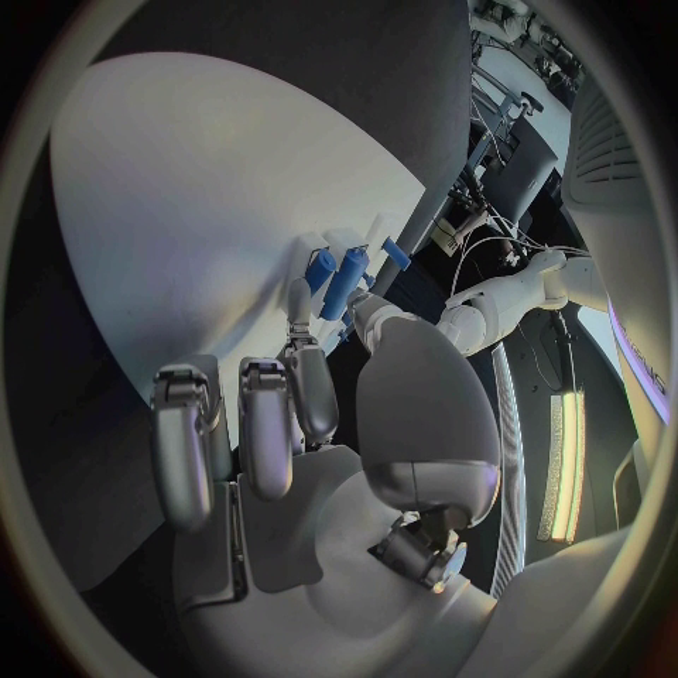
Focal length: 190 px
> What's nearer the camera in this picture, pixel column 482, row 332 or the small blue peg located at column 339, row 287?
the small blue peg located at column 339, row 287
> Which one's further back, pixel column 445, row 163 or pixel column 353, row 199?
pixel column 445, row 163
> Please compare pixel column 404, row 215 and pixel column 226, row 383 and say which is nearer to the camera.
pixel column 226, row 383
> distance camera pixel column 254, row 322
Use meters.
0.131 m
